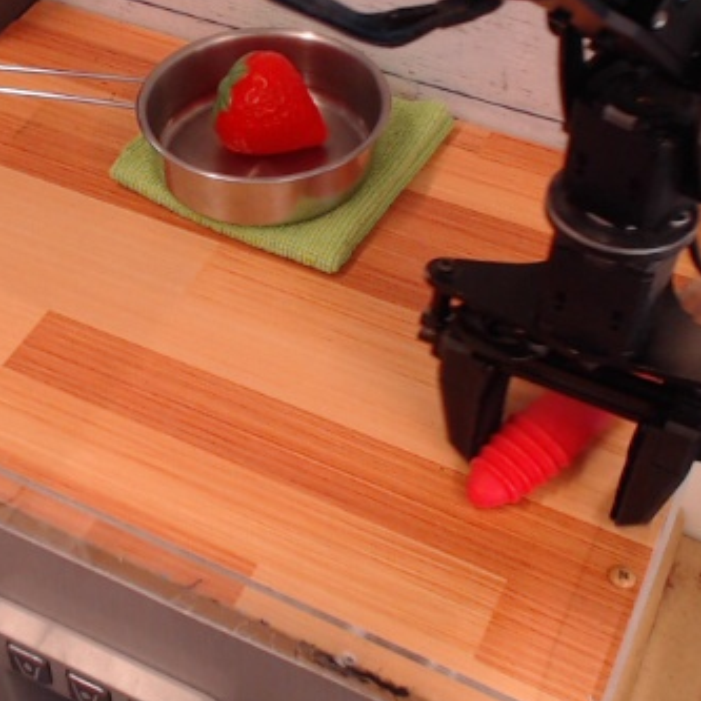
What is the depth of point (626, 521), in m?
0.400
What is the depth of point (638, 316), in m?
0.355
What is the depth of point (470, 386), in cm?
39.9
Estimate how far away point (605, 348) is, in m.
0.367
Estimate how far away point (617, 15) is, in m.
0.269
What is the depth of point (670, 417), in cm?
37.0
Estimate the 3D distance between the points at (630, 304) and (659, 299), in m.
0.037
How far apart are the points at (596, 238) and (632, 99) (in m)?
0.037
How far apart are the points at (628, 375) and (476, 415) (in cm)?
4.8
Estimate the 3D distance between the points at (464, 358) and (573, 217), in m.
0.067
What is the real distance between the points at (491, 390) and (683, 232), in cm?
9.5
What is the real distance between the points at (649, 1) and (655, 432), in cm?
14.6
